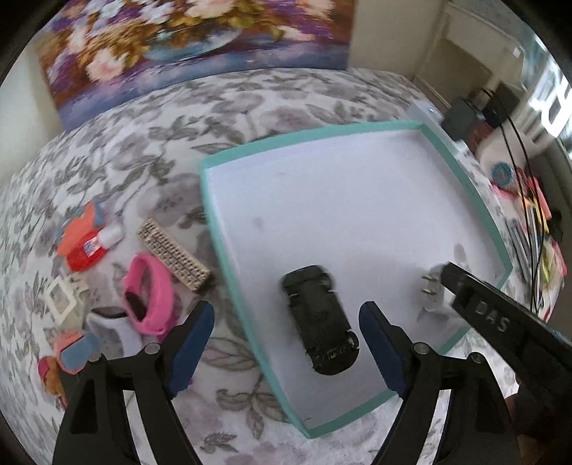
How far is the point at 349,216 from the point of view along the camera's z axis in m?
0.191

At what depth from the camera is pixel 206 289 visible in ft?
0.534

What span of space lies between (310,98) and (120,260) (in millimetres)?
310

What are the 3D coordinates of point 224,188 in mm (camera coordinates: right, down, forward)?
(-56, -53, 192)

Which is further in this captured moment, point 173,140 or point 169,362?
point 173,140

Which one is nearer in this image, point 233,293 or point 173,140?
point 233,293

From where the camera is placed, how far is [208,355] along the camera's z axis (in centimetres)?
14.5

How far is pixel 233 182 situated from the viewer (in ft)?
0.639

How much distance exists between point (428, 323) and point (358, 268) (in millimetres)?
88

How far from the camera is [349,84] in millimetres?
292

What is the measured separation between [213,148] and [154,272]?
14.7 centimetres

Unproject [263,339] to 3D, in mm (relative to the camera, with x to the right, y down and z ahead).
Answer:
(-16, 69, 151)

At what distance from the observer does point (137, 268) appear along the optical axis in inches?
5.98

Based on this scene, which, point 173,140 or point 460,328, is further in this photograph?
point 173,140

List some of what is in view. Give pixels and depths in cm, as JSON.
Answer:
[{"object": "teal-rimmed tray", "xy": [214, 228], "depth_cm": 14.9}, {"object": "desk", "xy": [250, 107], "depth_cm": 24.3}]

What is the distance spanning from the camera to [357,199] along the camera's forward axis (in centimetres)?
19.8

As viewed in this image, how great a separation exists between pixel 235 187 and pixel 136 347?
160 mm

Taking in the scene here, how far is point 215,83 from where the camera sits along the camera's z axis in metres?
0.268
